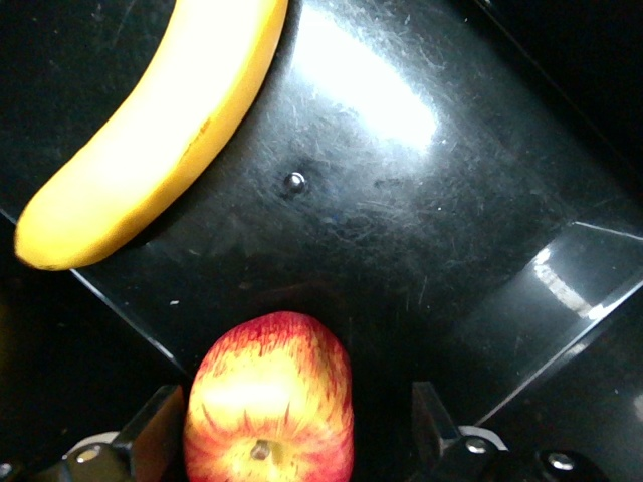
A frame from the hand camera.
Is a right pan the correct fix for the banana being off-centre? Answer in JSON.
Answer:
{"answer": "no"}
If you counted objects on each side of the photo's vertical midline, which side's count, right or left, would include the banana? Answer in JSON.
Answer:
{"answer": "left"}
